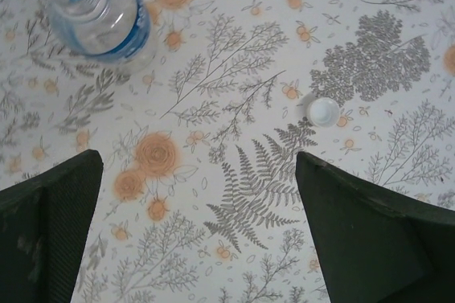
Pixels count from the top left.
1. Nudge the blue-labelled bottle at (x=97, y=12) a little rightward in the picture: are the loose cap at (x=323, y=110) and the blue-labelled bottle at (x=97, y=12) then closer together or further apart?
closer together
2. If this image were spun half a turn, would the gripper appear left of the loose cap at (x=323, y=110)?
no
